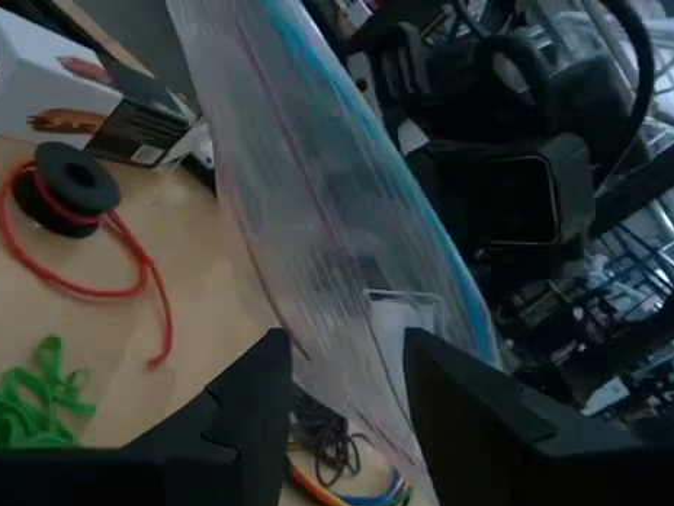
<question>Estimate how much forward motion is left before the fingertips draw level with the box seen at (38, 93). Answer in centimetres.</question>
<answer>27.5 centimetres.</answer>
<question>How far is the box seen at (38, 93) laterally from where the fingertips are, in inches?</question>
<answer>8.4 inches left.</answer>
